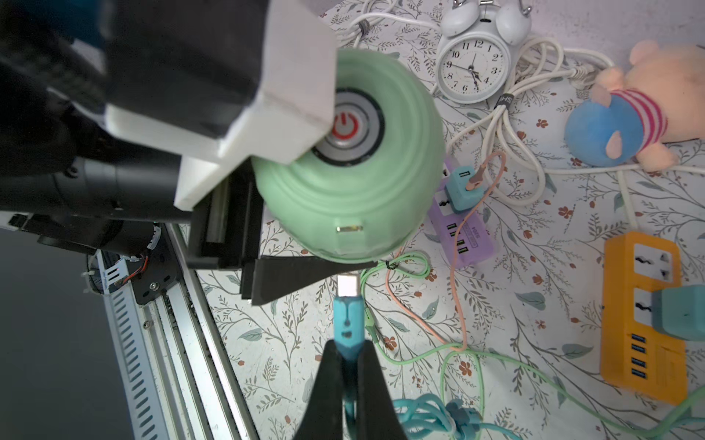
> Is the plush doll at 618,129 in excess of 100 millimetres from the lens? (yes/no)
yes
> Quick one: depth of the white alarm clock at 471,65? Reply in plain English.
I'd say 367 millimetres.
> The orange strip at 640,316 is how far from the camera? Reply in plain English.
Approximately 257 millimetres.
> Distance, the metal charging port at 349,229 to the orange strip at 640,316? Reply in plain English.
About 364 millimetres, straight-line.
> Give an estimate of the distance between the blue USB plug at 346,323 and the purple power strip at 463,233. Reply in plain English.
Somewhere around 276 millimetres.
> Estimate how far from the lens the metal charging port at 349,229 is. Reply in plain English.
Approximately 82 millimetres.
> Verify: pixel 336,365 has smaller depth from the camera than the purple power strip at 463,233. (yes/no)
yes
